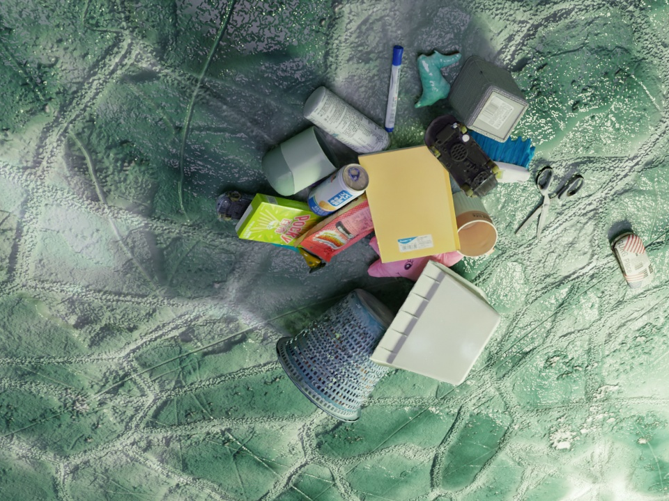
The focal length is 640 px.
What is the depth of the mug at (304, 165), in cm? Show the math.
Opposite edges: (267, 180), (323, 147)
Physical size parallel to the image plane: about 10.9 cm
Size in the image = sqrt((323 - 267)^2 + (180 - 147)^2) = 65 px
Distance from the camera = focal length * physical size / size in the image = 640 * 10.9 / 65 = 107.3 cm
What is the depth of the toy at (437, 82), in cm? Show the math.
Opposite edges: (433, 51), (433, 104)
Physical size parallel to the image plane: about 8.7 cm
Size in the image = 104 - 51 = 53 px
Distance from the camera = focal length * physical size / size in the image = 640 * 8.7 / 53 = 105.1 cm
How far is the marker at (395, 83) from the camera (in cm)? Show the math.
Opposite edges: (398, 45), (389, 132)
Physical size parallel to the image plane: about 14.4 cm
Size in the image = sqrt((398 - 389)^2 + (132 - 45)^2) = 87 px
Distance from the camera = focal length * physical size / size in the image = 640 * 14.4 / 87 = 105.9 cm
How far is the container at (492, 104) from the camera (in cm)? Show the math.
Opposite edges: (455, 78), (521, 116)
Physical size parallel to the image plane: about 12.5 cm
Size in the image = sqrt((521 - 455)^2 + (116 - 78)^2) = 76 px
Distance from the camera = focal length * physical size / size in the image = 640 * 12.5 / 76 = 105.3 cm
